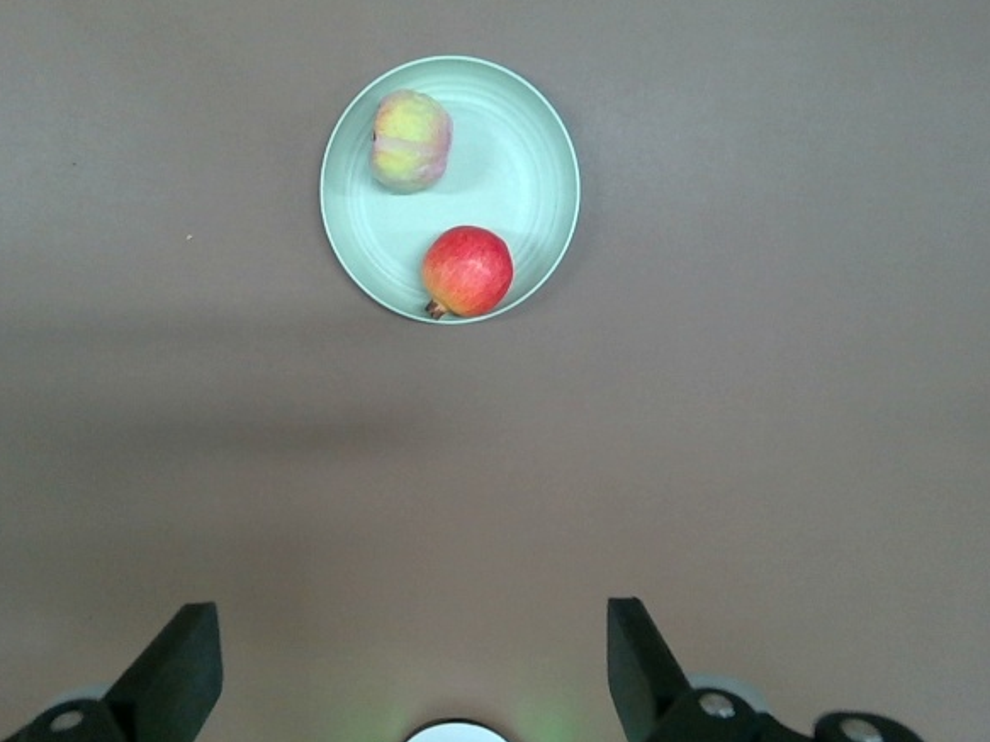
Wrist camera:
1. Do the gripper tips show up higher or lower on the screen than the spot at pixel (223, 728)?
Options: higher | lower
higher
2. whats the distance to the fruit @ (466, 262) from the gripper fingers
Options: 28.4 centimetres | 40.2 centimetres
40.2 centimetres
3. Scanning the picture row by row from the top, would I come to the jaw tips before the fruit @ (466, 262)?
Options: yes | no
no
